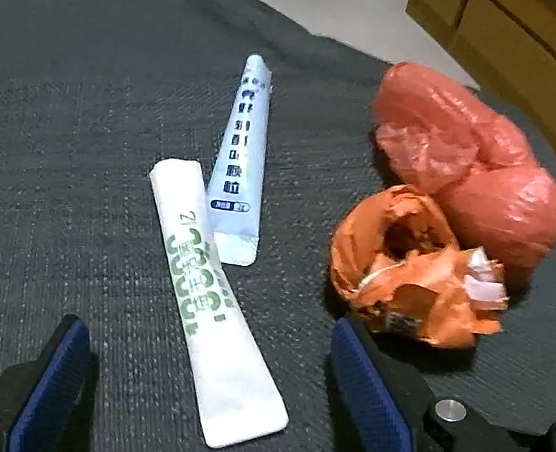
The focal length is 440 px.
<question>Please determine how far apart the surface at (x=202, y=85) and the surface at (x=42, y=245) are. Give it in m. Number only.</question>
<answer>0.110</answer>
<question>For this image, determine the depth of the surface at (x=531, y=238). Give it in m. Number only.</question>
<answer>0.133</answer>
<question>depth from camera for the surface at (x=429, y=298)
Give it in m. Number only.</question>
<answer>0.121</answer>
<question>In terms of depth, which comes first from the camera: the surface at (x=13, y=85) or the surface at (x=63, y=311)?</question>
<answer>surface at (x=63, y=311)</answer>
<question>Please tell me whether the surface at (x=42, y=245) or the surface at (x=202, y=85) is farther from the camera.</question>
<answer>surface at (x=202, y=85)</answer>
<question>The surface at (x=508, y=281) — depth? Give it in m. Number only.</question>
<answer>0.147</answer>
